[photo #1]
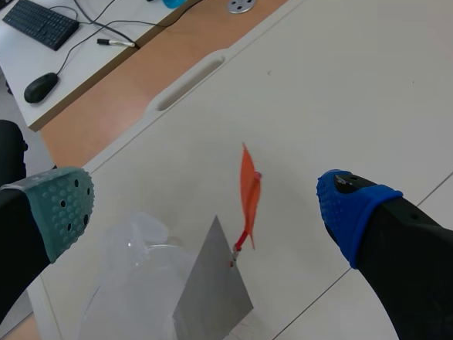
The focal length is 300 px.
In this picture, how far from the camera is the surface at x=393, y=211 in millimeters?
approximately 81 mm
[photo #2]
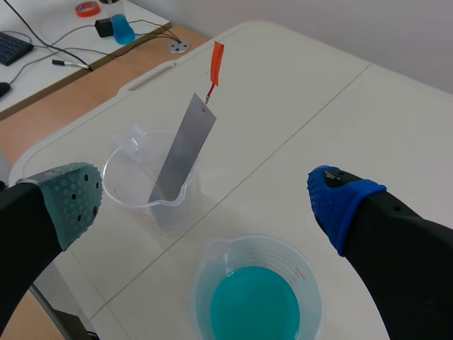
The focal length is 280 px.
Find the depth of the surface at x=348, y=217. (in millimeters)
approximately 91 mm
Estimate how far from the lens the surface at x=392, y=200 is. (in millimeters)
approximately 83 mm
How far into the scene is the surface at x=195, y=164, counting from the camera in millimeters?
approximately 261 mm
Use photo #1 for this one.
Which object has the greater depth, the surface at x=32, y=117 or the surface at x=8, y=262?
the surface at x=32, y=117
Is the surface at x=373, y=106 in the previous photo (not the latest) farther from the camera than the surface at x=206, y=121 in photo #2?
yes
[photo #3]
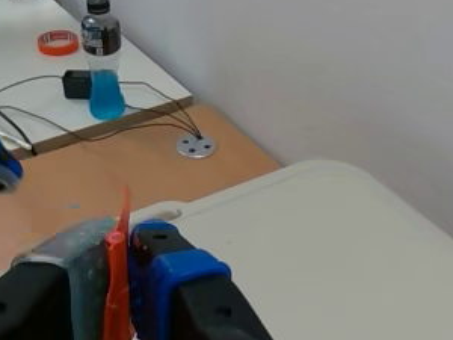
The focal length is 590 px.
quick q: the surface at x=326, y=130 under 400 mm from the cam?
no
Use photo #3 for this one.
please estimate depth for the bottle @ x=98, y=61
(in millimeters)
approximately 1079 mm
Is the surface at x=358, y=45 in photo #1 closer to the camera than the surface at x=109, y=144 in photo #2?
yes
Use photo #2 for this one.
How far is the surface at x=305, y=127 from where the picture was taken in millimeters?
approximately 410 mm
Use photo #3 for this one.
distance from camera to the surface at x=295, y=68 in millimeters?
approximately 962 mm
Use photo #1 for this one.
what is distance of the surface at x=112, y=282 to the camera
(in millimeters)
approximately 197 mm
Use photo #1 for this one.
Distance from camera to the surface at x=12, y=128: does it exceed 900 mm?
yes
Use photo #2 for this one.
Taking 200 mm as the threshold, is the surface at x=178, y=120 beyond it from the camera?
yes
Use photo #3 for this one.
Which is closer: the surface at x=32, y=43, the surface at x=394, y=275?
the surface at x=394, y=275
